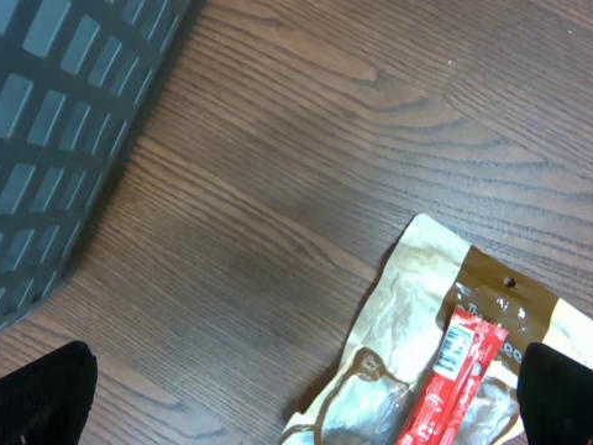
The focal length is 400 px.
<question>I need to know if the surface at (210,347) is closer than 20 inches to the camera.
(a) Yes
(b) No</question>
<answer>a</answer>
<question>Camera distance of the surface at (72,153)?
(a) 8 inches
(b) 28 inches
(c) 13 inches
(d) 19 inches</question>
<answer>a</answer>
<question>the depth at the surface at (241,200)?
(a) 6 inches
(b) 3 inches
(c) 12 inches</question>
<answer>c</answer>
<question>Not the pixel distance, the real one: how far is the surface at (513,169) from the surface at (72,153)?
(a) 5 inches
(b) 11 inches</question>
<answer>b</answer>
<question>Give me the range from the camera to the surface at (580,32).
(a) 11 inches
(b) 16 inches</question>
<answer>a</answer>
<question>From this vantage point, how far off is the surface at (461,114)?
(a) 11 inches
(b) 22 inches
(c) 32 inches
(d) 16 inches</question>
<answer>a</answer>
